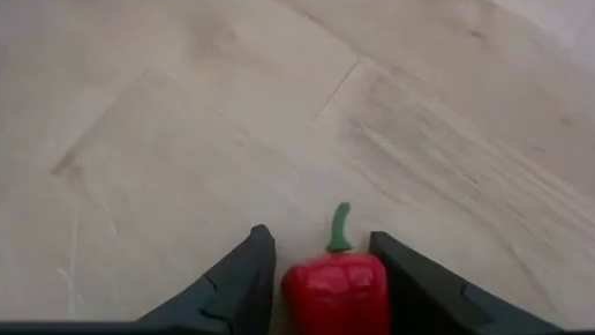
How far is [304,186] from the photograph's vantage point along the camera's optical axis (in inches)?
4.19

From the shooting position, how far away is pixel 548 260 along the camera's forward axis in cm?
10.4

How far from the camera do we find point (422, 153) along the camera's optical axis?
0.366 feet

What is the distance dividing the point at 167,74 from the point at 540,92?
0.380 feet

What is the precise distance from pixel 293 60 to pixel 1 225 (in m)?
0.095

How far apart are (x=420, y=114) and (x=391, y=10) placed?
0.037 meters

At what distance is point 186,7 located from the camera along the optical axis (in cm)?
12.1

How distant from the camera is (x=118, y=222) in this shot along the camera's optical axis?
10.0cm

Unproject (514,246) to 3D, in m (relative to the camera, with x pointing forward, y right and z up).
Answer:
(0.105, 0.061, -0.022)

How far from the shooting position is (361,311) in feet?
0.262

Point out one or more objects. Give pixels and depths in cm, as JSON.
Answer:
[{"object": "small red plastic pepper", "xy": [336, 313], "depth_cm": 7.9}]

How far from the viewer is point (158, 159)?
0.106m

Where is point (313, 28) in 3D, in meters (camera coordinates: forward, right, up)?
(0.121, 0.005, 0.044)

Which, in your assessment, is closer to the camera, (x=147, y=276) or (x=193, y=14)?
(x=147, y=276)

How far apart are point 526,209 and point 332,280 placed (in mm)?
65

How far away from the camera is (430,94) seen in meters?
0.117
